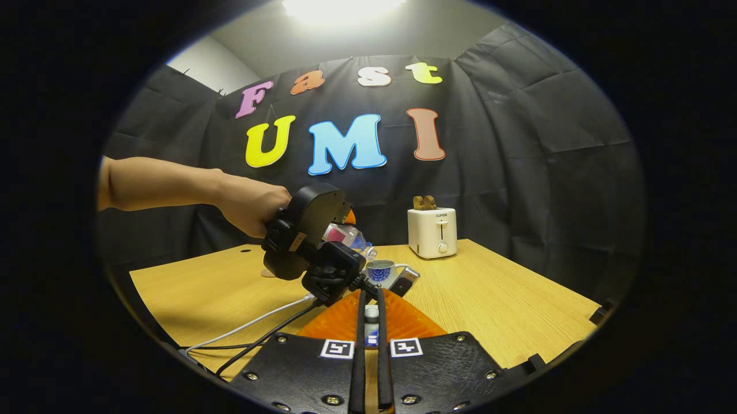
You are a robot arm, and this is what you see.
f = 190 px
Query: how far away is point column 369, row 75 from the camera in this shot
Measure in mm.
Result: 789mm or so.
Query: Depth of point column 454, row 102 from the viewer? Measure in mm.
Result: The camera is 753mm from point column 454, row 102.
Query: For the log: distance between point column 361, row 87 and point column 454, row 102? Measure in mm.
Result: Best guess: 504mm.
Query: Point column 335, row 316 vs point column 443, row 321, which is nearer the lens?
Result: Point column 335, row 316 is nearer the lens.
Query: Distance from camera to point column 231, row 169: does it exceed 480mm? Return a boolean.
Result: true
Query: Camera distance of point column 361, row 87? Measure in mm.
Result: Estimated at 784mm.
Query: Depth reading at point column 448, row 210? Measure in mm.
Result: It's roughly 513mm from the lens.
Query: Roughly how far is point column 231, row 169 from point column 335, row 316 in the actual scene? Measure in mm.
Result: Best guess: 1056mm.
